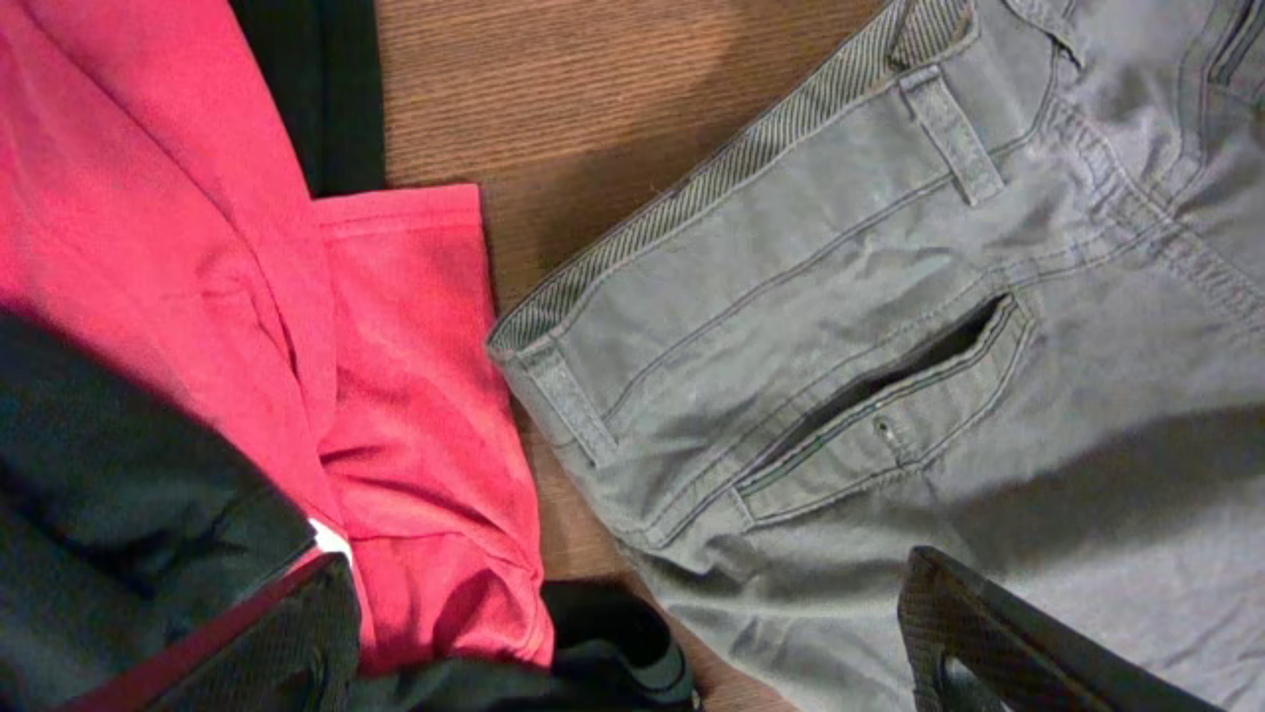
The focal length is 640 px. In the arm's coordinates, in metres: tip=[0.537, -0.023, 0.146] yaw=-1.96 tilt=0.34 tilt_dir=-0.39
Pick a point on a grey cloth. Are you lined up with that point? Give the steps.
Grey cloth: pixel (902, 345)
Spot straight below the gripper: (631, 413)
Offset right in the picture: about 0.100 m
Offset up in the picture: about 0.022 m
Picture right, in the arm's axes = (cos(yaw), sin(yaw)) = (cos(-1.96), sin(-1.96)) = (-0.379, -0.925)
Picture up, in the arm's axes = (-sin(yaw), cos(yaw)) = (0.925, -0.379)
Move = offset right * picture right + offset up * picture up = 0.100 * (-0.379, -0.925) + 0.022 * (0.925, -0.379) = (-0.018, -0.101) m
Goal = tip + move = (0.537, -0.023) + (-0.018, -0.101) = (0.519, -0.124) m
Length of the move = sqrt((-0.018)^2 + (-0.101)^2) = 0.103 m
Lined up (within 0.02 m)? 0.103 >= 0.02, so no
